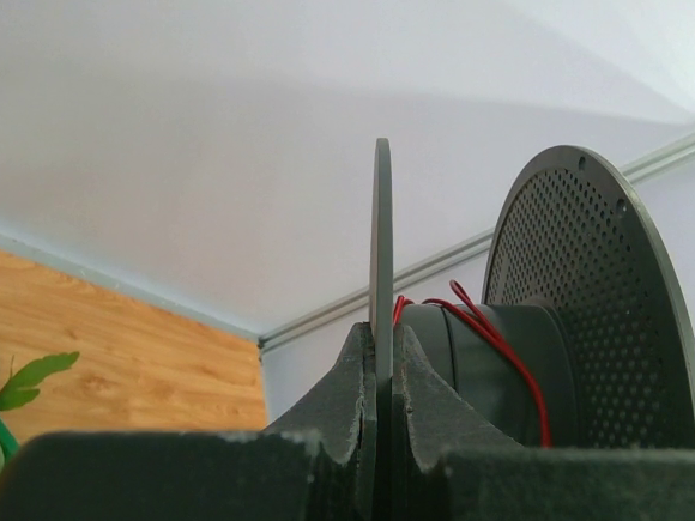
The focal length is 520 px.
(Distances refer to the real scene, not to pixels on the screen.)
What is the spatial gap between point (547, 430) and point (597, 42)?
637 mm

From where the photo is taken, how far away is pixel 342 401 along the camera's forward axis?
0.089 m

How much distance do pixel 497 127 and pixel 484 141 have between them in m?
0.030

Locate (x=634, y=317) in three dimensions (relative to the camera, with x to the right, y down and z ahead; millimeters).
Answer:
(70, 14, 120)

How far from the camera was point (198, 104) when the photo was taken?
0.596m

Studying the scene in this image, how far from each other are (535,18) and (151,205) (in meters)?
0.536

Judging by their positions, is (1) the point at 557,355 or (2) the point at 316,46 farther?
(2) the point at 316,46

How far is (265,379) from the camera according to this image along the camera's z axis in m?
1.102

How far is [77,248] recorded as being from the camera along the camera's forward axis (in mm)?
757

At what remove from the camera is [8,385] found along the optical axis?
0.522 m

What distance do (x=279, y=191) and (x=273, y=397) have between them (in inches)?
20.03

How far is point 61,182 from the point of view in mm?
652

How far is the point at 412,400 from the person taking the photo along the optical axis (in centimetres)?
8.8

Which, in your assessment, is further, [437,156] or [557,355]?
[437,156]

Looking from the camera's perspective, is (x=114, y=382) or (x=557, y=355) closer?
(x=557, y=355)

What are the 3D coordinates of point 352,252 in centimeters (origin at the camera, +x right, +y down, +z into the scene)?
(1.1, -1.4, 91.9)

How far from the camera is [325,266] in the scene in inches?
37.01
